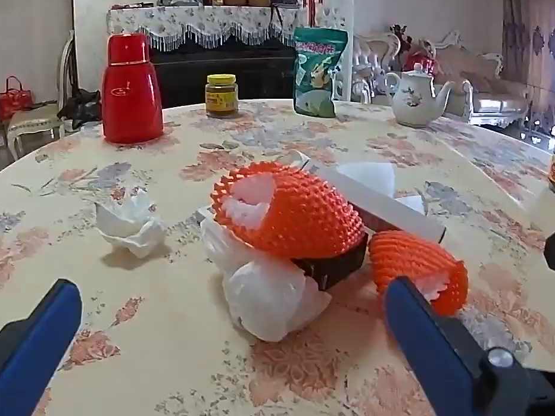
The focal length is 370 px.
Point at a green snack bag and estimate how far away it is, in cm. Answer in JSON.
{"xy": [318, 71], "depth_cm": 93.3}
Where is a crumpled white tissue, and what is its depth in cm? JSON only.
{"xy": [131, 225], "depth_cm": 37.3}
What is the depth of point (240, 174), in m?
0.29
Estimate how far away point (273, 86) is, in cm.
276.5
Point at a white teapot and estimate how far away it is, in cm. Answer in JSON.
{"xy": [417, 98], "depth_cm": 85.6}
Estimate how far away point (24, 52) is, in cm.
336.3
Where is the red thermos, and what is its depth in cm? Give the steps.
Pixel: (131, 88)
Endpoints: (100, 91), (159, 86)
Size in pixels = sqrt((159 - 100)^2 + (91 - 86)^2) = 59 px
Physical size ≈ 12.8 cm
Depth = focal length * physical size / size in pixels = 370 * 12.8 / 59 = 80.3 cm
